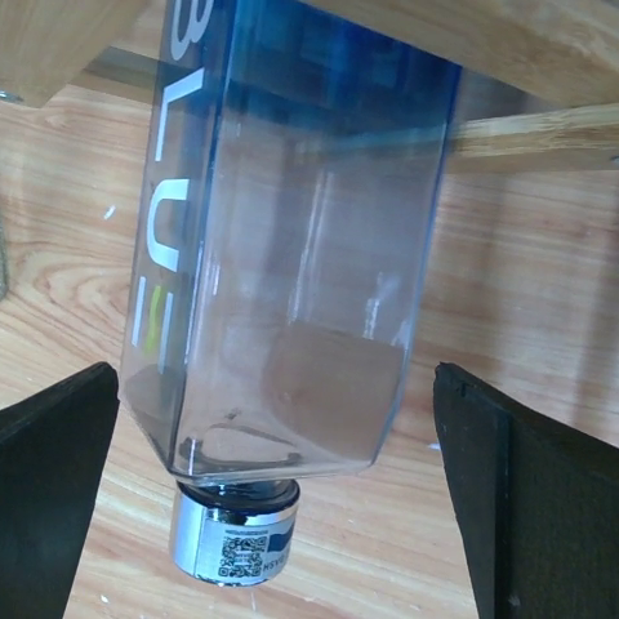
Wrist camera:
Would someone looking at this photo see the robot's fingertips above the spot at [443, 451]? yes
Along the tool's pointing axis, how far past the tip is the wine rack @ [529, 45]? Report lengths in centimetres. 0.7
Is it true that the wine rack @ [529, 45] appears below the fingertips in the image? no
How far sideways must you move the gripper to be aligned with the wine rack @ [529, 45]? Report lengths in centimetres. right: 4.3
